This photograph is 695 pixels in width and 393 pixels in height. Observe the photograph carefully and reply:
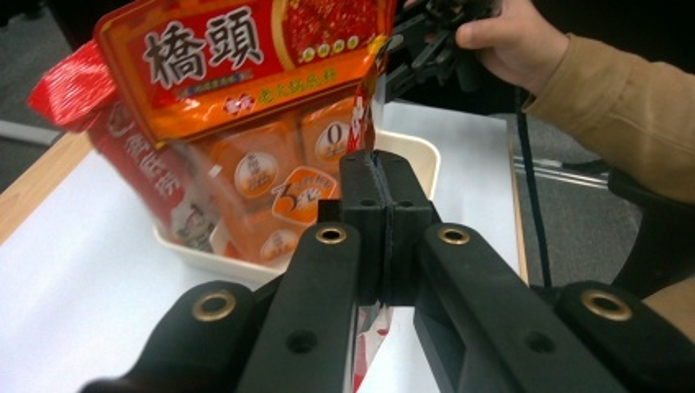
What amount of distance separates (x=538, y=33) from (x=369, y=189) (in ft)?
1.040

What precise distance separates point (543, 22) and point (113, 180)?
481mm

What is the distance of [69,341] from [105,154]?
0.186 meters

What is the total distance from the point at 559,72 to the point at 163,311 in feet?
1.425

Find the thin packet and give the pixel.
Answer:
(366,115)

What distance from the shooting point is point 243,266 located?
0.946 ft

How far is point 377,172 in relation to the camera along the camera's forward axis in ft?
0.381

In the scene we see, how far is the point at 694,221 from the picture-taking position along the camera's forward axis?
15.14 inches

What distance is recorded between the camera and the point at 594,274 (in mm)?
1077

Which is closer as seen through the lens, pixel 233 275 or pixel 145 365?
pixel 145 365

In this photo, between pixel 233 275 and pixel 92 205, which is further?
pixel 92 205

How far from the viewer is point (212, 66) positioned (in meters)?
0.214

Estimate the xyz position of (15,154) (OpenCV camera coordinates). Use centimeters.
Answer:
(-126.9, -16.1, 135.0)

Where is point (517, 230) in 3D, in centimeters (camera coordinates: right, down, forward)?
(18.0, 3.5, 37.7)

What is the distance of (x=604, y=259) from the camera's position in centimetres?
110.9

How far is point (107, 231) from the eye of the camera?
36.4 centimetres

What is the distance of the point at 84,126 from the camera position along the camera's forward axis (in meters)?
0.196

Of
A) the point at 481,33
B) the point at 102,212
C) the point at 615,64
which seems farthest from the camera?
the point at 102,212
